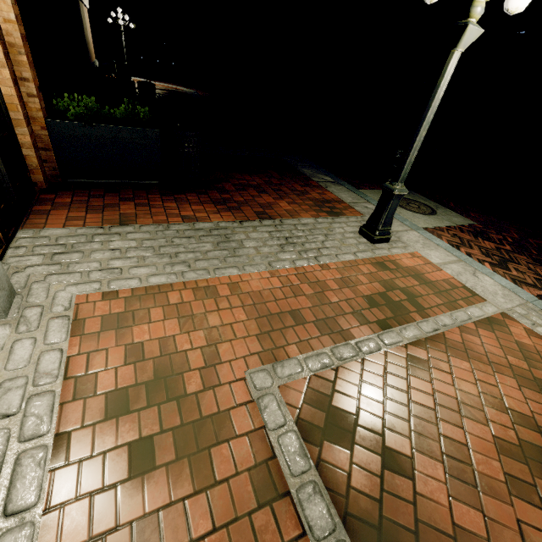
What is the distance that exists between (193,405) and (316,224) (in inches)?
132

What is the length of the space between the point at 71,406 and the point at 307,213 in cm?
410

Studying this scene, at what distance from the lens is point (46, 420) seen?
159cm

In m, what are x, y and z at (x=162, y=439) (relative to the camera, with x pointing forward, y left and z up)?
(1.63, 0.66, -1.02)

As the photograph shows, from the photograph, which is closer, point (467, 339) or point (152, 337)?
point (152, 337)

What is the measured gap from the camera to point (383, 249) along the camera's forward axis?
4.14m

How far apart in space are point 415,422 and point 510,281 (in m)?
3.69

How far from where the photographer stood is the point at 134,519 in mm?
1346

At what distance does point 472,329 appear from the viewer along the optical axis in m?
2.99

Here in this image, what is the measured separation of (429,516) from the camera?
5.08 feet

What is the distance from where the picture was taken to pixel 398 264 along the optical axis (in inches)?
153

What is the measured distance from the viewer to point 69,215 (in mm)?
3482

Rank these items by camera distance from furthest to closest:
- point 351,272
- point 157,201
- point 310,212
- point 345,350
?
1. point 310,212
2. point 157,201
3. point 351,272
4. point 345,350

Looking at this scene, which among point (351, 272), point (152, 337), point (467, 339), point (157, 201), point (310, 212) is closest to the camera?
point (152, 337)

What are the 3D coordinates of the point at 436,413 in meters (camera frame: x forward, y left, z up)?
(2.08, -1.27, -1.10)

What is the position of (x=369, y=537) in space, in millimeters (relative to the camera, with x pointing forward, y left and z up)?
(1437, -523, -1412)

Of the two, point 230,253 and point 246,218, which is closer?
point 230,253

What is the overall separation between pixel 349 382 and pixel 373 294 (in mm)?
1338

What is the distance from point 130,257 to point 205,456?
2.17 metres

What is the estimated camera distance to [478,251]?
5031 millimetres

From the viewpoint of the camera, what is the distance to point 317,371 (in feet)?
7.15

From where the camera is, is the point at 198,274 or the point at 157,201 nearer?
the point at 198,274

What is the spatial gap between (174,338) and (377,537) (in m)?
1.80
